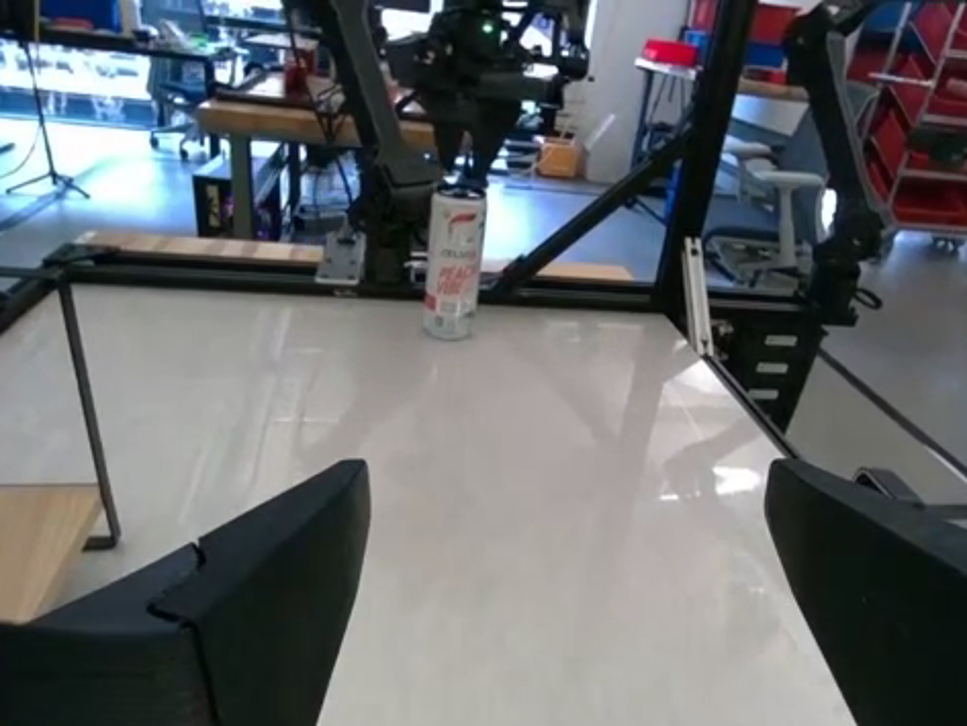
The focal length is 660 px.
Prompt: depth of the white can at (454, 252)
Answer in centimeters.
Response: 70.4 cm.

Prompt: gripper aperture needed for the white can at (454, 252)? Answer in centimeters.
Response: 5.7 cm.

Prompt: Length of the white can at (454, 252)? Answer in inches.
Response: 6.7 in.

